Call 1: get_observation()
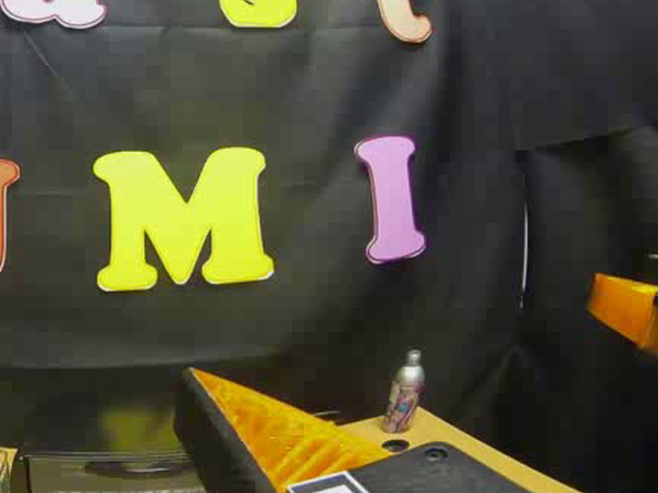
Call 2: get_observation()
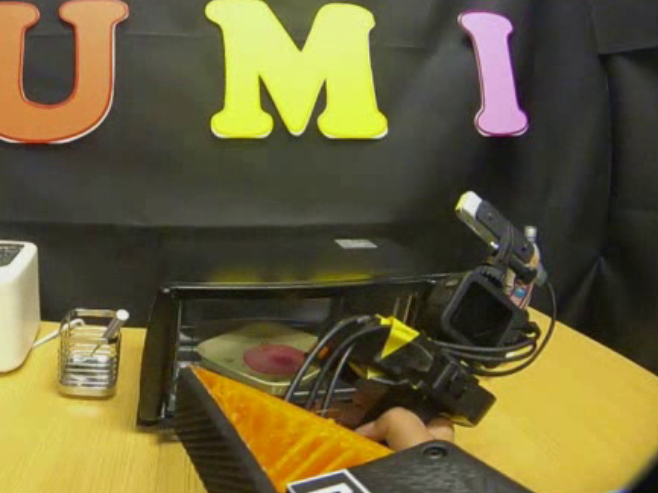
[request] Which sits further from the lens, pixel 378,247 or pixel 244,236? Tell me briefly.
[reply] Farther: pixel 244,236
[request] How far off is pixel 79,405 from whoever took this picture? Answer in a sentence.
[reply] It's about 46.9cm away.
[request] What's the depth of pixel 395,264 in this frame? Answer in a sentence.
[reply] It's roughly 55.0cm from the lens.
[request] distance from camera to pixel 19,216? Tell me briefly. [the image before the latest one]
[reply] Estimated at 69.7cm.
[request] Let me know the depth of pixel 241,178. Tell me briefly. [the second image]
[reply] Maybe 79.3cm.
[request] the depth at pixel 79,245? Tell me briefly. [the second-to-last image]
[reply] About 74.7cm.
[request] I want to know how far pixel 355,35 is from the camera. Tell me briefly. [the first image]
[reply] Estimated at 103.2cm.
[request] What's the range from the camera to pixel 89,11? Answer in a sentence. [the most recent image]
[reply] That's 64.8cm.
